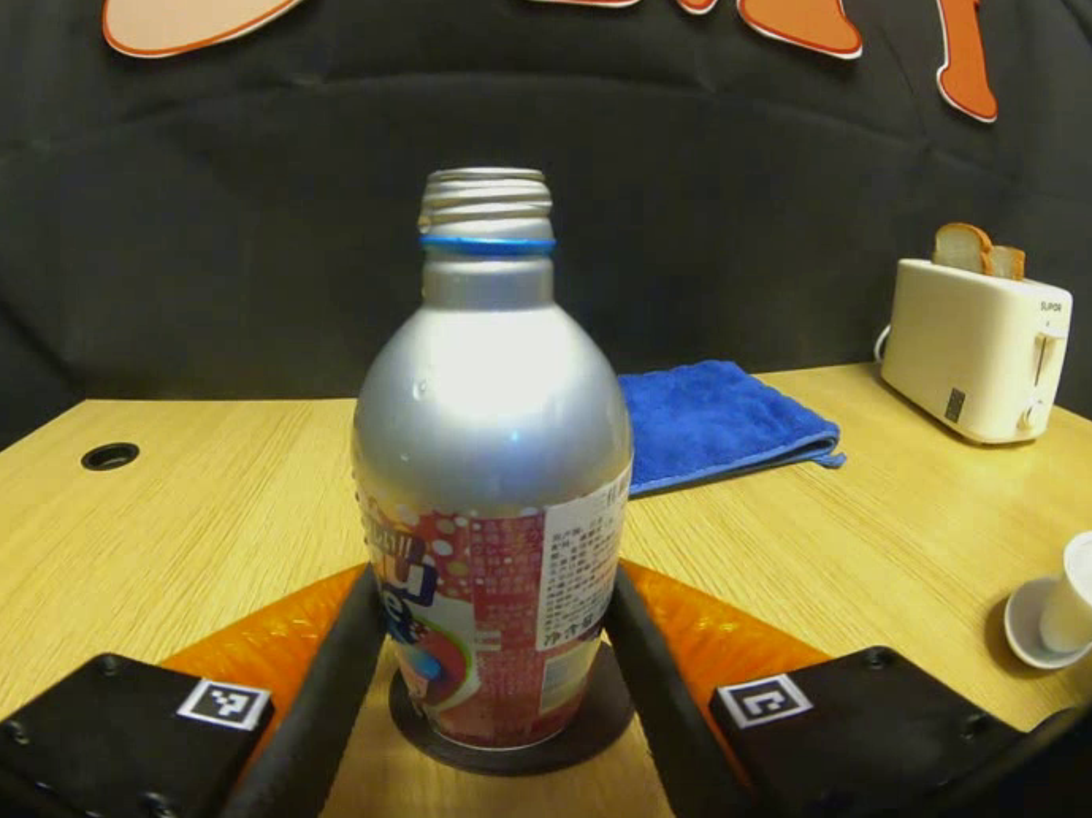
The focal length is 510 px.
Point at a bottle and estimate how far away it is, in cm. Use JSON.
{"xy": [487, 428], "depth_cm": 8.4}
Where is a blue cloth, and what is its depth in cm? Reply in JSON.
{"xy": [720, 428], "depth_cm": 32.3}
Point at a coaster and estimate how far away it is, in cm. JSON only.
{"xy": [599, 722], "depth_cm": 12.3}
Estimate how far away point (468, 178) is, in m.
0.090
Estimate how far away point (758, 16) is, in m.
0.309
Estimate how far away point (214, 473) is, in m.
0.309
